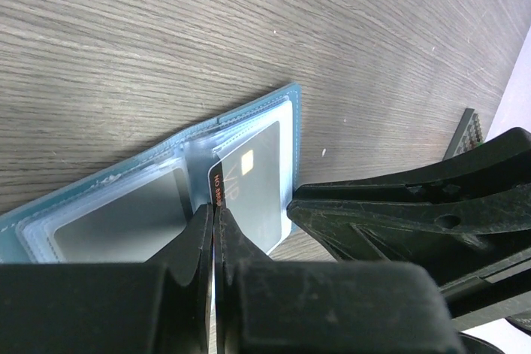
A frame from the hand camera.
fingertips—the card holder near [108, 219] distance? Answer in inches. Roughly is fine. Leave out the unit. 2
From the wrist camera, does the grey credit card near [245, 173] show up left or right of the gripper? right
